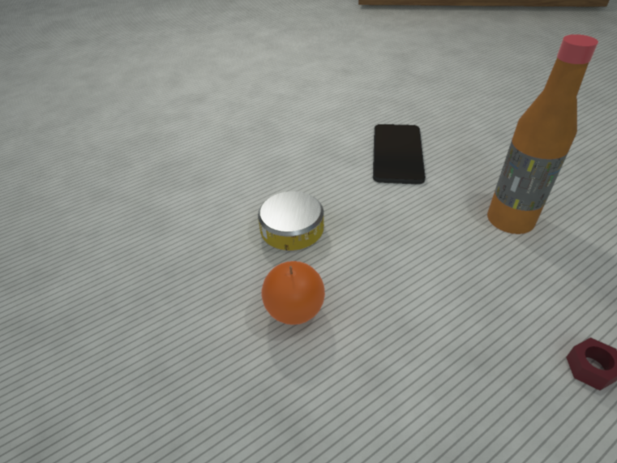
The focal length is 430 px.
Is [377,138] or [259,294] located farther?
[377,138]

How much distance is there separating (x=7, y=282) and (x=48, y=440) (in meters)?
0.230

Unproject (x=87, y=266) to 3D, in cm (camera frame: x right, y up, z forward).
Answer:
(-27.9, -4.4, 54.0)

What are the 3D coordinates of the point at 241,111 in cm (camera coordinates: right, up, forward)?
(-12.8, 22.7, 81.1)

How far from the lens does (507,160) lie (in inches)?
20.05

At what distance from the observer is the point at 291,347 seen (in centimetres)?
44.7

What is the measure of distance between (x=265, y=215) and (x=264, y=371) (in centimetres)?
19.8

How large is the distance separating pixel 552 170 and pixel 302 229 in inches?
11.44

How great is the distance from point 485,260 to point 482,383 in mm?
163

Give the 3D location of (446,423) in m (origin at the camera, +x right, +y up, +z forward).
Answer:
(0.123, -0.172, 0.387)

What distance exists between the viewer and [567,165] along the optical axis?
0.652 meters

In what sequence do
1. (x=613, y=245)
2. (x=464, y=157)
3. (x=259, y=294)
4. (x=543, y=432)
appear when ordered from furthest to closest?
(x=464, y=157)
(x=613, y=245)
(x=259, y=294)
(x=543, y=432)

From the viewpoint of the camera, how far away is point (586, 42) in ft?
1.339

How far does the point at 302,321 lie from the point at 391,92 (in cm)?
56.5

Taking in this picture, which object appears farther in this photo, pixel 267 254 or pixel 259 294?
pixel 267 254

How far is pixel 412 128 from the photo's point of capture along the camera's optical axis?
728 millimetres

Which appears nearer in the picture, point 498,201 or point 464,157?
point 498,201

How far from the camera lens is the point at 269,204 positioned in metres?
0.558

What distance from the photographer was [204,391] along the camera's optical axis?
41.6 cm

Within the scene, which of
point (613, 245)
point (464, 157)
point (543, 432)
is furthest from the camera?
point (464, 157)

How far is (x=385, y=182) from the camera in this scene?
0.636m

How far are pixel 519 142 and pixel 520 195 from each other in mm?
67

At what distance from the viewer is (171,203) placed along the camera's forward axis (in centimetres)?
62.2
